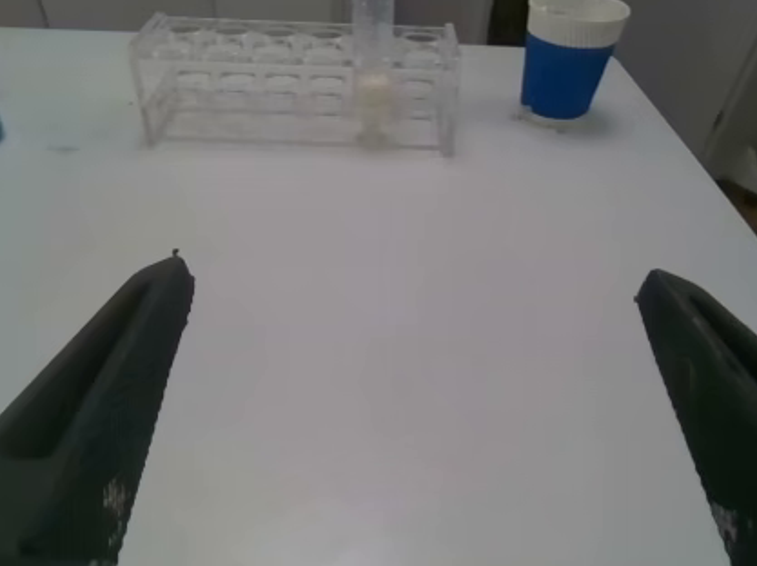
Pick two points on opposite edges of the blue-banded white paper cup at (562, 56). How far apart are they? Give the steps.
Physical size ≈ 6.1 cm
Edge pixels: (527, 53), (606, 61)
Size in the image = sqrt((606 - 527)^2 + (61 - 53)^2) = 79 px
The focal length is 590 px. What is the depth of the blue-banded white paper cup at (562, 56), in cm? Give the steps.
Distance from the camera = focal length * physical size / size in the image = 590 * 6.1 / 79 = 45.6 cm
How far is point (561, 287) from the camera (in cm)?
34.5
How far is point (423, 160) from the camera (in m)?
0.449
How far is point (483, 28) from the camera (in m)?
1.161
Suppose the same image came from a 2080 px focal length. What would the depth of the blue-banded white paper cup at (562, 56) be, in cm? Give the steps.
Distance from the camera = focal length * physical size / size in the image = 2080 * 6.1 / 79 = 160.6 cm
